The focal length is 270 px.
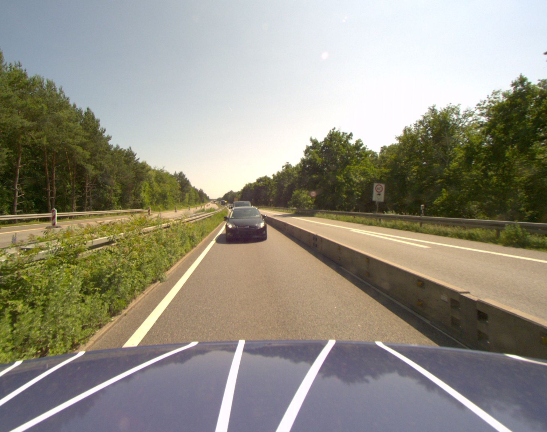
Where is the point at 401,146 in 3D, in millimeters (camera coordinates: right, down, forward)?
(16721, -9384, 37689)

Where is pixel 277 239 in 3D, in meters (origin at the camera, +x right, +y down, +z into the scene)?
(0.07, 1.09, 12.75)

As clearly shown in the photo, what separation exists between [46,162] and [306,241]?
108 ft

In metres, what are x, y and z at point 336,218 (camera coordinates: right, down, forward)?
(5.44, 0.25, 24.87)

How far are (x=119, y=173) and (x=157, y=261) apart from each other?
4400 centimetres

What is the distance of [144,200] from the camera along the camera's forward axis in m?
54.2

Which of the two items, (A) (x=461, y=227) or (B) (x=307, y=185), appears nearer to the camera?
(A) (x=461, y=227)

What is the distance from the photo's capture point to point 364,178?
3438cm

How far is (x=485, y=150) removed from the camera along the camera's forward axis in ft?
79.5

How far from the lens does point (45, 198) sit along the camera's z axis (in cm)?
2785

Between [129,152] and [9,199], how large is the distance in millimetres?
25710

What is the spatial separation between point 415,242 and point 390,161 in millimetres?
31932

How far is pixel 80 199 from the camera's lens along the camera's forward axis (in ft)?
125

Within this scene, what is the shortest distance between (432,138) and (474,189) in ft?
38.7

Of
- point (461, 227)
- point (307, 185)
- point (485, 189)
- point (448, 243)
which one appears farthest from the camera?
point (307, 185)

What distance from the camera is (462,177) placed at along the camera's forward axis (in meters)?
30.2

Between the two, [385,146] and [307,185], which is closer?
[307,185]

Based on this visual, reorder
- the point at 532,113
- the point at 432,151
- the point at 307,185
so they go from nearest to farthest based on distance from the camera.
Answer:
the point at 532,113
the point at 432,151
the point at 307,185

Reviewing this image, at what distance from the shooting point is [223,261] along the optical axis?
7.85m

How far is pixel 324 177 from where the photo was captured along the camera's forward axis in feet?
114

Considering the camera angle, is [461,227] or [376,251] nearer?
[376,251]

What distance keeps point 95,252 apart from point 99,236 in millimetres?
1497

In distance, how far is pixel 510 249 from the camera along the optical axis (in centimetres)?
966
